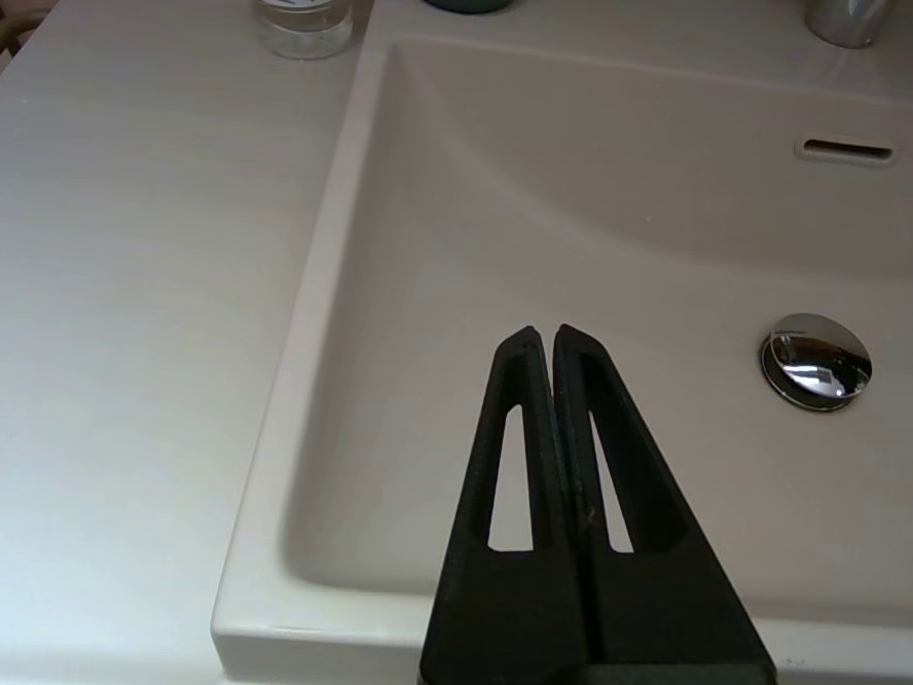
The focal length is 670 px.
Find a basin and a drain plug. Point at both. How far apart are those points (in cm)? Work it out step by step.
Basin: pixel (658, 196), depth ≈ 41.5 cm
Drain plug: pixel (813, 353), depth ≈ 40.0 cm
Offset in the image plane ≈ 13.3 cm
Depth offset = 41.5 − 40.0 = 1.5 cm
Distance = √(offset in the image plane² + depth offset²) = √(13.3² + 1.5²) = 13.4 cm
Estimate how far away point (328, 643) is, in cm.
20.5
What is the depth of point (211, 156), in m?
0.37
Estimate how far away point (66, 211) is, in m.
0.34
